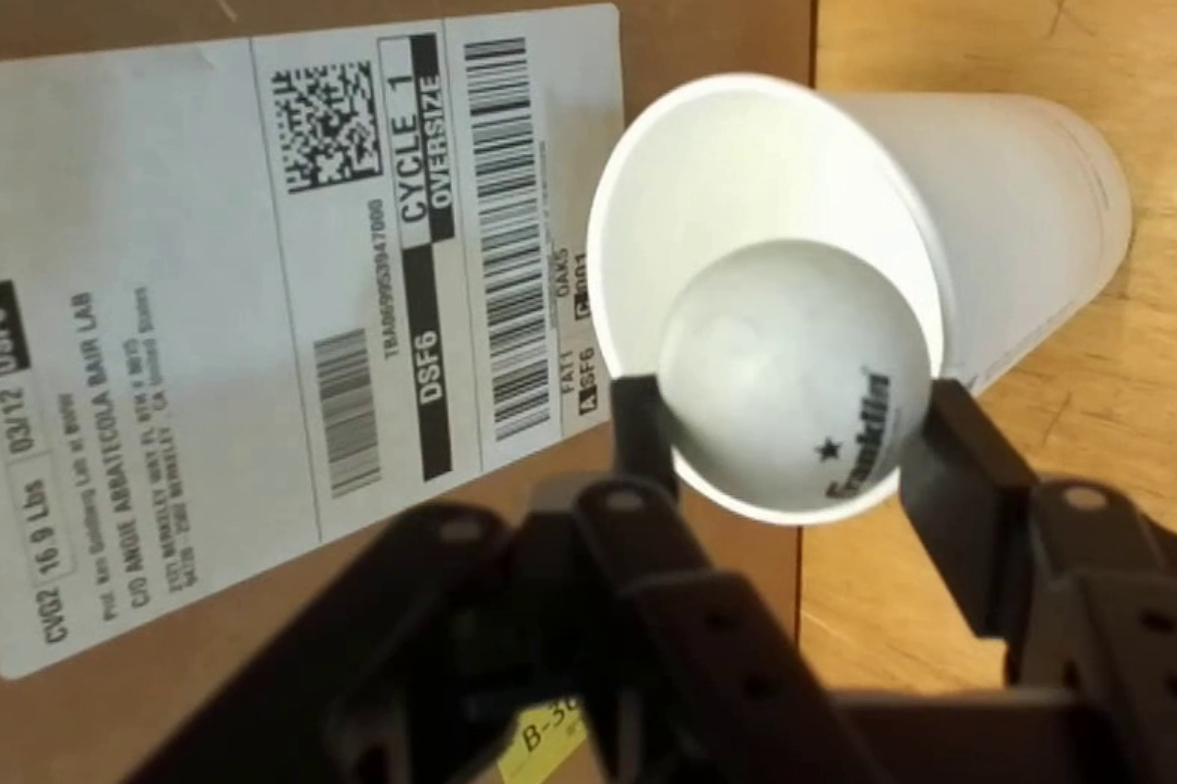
Toward the yellow sticker, does the white ball need to move up or down in the image? -> Down.
Does the white ball have a width below 0.8 inches? (Y/N) -> N.
To end up at the barcode label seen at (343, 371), should the white cup be nudged left or right? -> Left.
To bring the yellow sticker to the white ball, is the motion to the right or to the left in the image? -> Right.
To get the white cup onto the white ball, is the required image direction down or up? -> Down.
In terms of distance from the camera, is the white cup closer or farther than the yellow sticker? -> Closer.
To end up at the yellow sticker, does the white ball have to move farther from the camera or closer to it? -> Farther.
